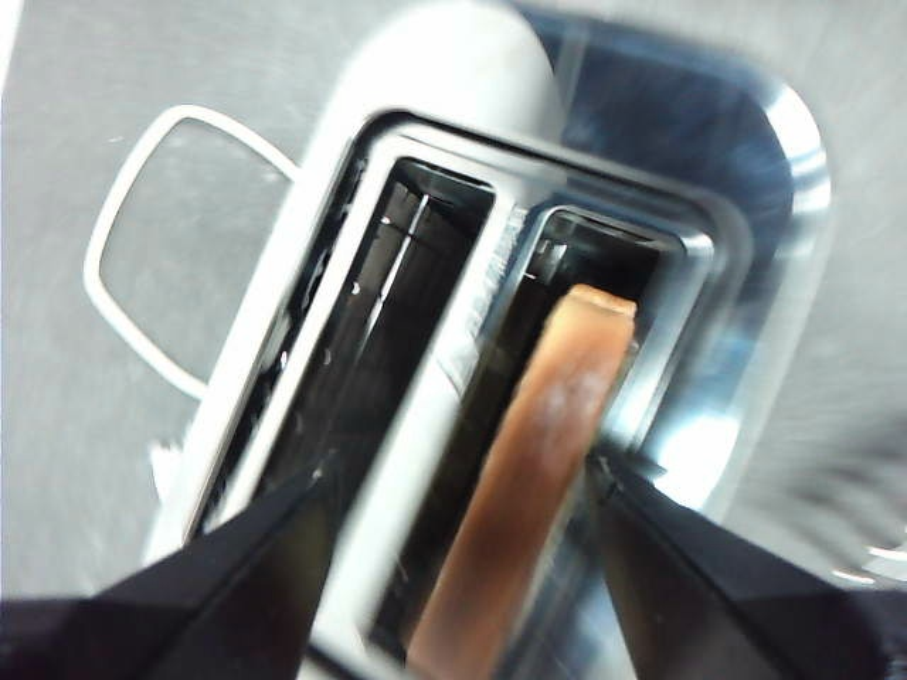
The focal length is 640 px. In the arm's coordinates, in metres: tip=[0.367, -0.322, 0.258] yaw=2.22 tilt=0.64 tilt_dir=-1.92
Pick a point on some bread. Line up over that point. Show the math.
Bread: pixel (547, 468)
Where the gripper would land: (510, 487)
Gap right in the picture ≈ 0.009 m
Gap up in the picture ≈ 0.005 m
Picture right, in the arm's axes = (cos(yaw), sin(yaw)) = (cos(2.22), sin(2.22)) = (-0.605, 0.797)
Picture up, in the arm's axes = (-sin(yaw), cos(yaw)) = (-0.797, -0.605)
Move = gap right × picture right + gap up × picture up = 0.009 × (-0.605, 0.797) + 0.005 × (-0.797, -0.605) = (-0.009, 0.004) m
Goal = tip + move = (0.367, -0.322) + (-0.009, 0.004) = (0.358, -0.318) m
Distance to move = √((-0.009)² + 0.004²) = 0.010 m
Lined up before the move (within 0.02 m)? 0.010 < 0.02, so yes
